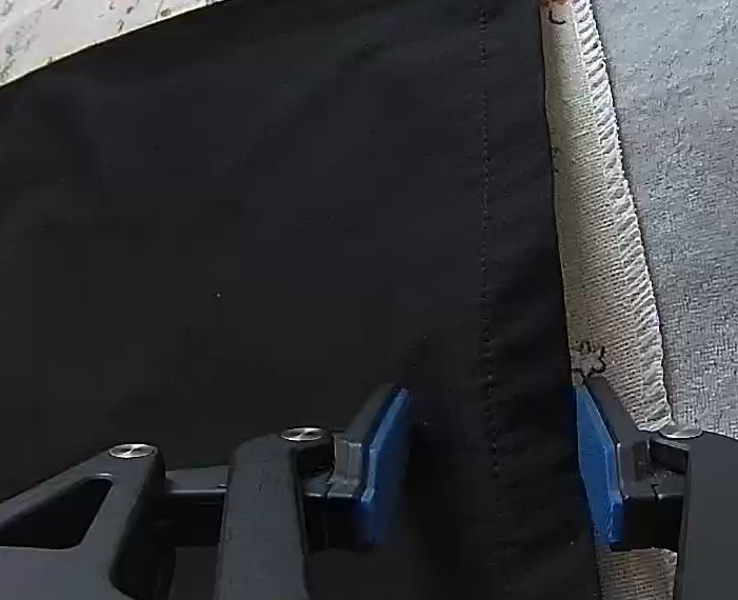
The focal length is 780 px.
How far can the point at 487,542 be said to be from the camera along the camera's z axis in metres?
0.151

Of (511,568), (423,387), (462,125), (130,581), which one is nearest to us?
(130,581)

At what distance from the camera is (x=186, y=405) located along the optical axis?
0.720 ft

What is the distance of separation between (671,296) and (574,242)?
0.027 metres

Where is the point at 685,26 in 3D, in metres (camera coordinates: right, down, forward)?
(0.083, -0.072, 0.185)

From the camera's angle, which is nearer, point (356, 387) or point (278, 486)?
point (278, 486)

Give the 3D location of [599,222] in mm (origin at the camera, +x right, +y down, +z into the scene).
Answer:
(55, -18, 179)

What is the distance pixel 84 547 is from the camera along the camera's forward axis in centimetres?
7.2

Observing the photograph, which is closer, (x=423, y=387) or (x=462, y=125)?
(x=423, y=387)

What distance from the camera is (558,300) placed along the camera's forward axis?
177 mm

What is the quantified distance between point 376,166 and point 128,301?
3.72 inches

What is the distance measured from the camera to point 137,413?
0.229m

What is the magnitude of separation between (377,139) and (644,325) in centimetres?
9.3

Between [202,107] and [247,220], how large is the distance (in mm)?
56

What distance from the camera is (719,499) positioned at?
0.254 ft

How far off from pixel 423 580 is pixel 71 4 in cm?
32.5

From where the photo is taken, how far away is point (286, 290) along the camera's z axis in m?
0.214

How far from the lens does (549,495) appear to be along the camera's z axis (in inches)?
5.84

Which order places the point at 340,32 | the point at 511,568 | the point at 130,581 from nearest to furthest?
1. the point at 130,581
2. the point at 511,568
3. the point at 340,32

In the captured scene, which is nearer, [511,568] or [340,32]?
[511,568]

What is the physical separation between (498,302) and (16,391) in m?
0.184

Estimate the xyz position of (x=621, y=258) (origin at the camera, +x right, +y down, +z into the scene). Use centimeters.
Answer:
(5.8, -0.9, 17.3)

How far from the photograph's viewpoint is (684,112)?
17.7 centimetres
